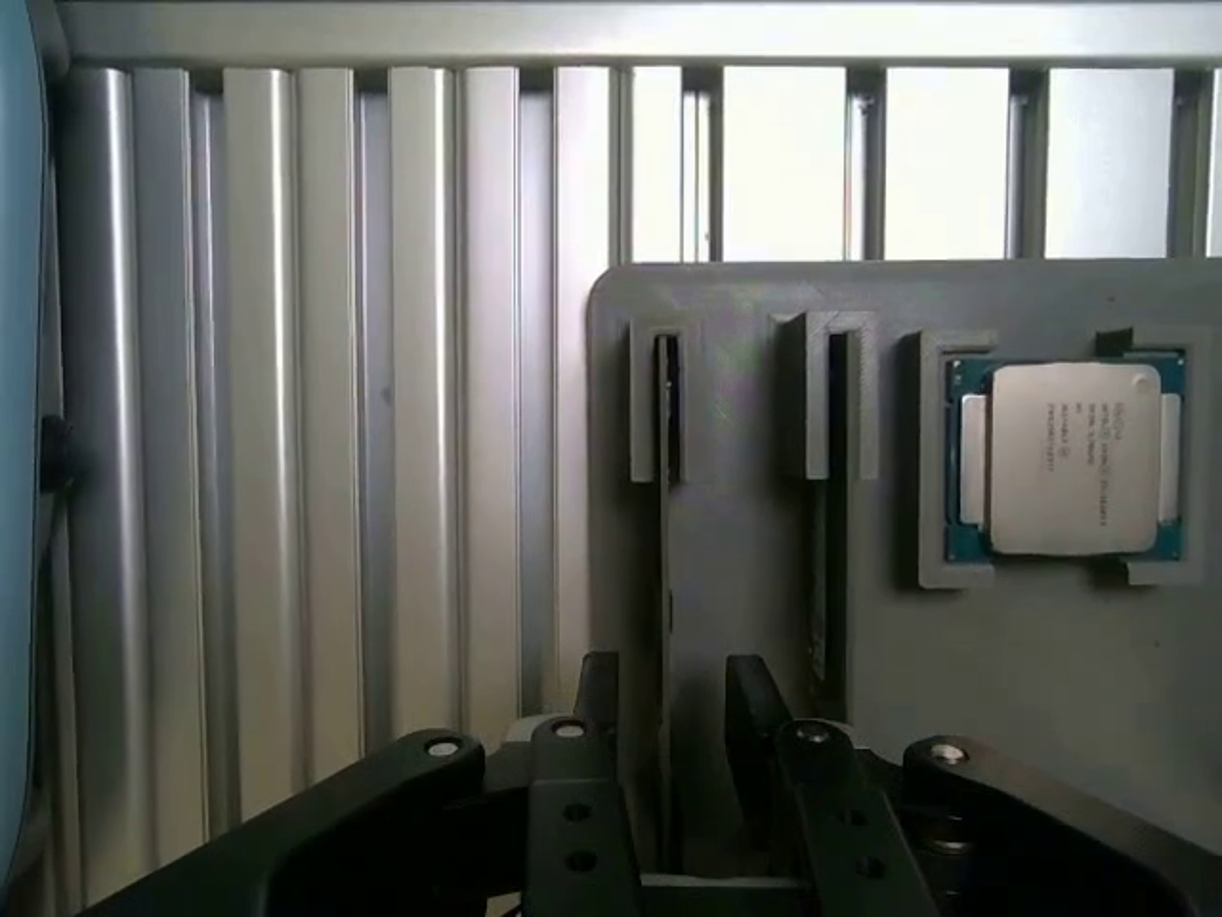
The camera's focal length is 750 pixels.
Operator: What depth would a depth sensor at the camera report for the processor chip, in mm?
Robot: 163mm
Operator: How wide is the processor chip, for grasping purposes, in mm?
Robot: 38mm
